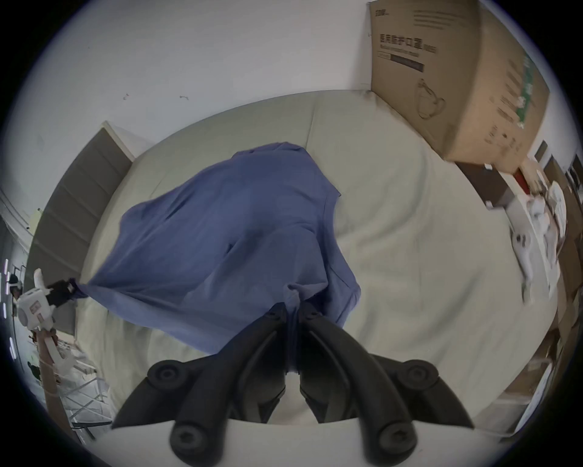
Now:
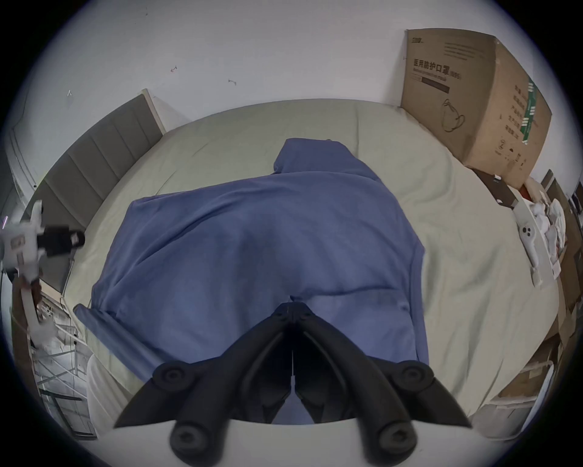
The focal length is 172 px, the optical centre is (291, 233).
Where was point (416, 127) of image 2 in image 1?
[385, 114]
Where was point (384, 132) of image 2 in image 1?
[342, 131]
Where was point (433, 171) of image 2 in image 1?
[398, 179]
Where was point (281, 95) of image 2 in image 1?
[238, 100]
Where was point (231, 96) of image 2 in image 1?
[188, 111]
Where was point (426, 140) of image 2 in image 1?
[396, 131]
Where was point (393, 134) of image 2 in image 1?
[353, 132]
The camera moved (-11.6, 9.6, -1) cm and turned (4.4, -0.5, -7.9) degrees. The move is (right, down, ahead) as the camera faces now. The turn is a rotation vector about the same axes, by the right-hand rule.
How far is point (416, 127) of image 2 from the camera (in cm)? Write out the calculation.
In image 1: (385, 114)
Lens distortion: too large to triangulate
Depth by eye: about 47.7 cm
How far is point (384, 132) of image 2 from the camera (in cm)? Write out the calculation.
In image 1: (342, 131)
Lens distortion: too large to triangulate
Depth by eye: about 43.2 cm
